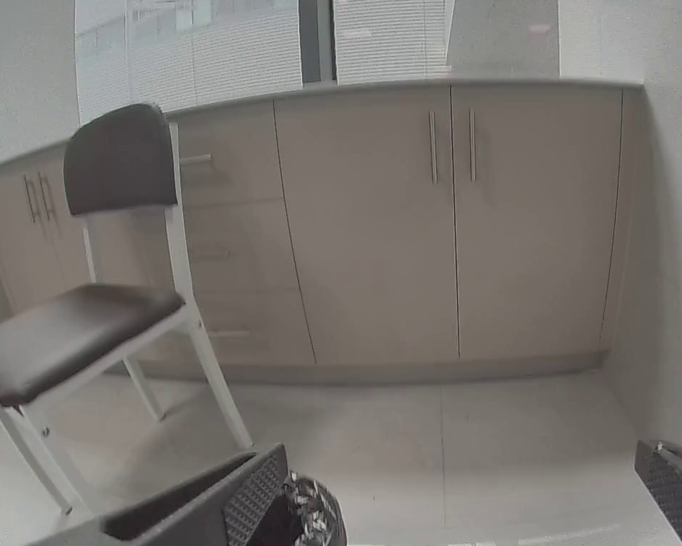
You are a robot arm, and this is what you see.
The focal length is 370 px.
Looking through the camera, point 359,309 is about 919mm away.
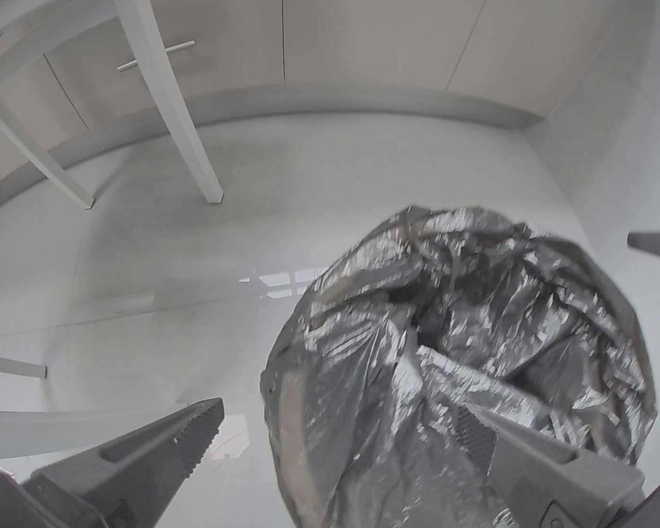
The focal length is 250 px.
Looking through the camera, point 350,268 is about 132mm away.
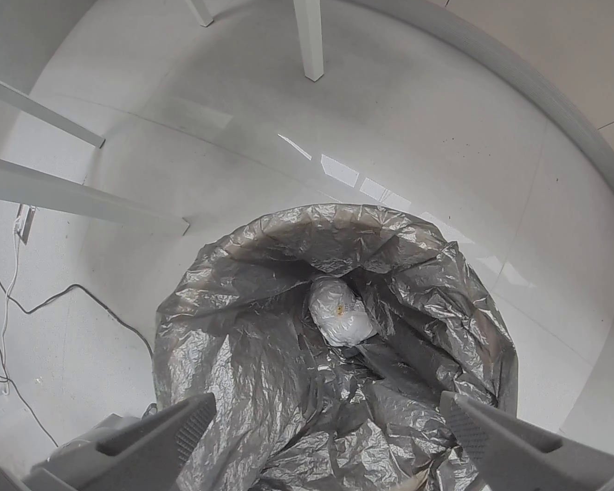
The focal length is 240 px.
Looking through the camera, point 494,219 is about 373mm away.
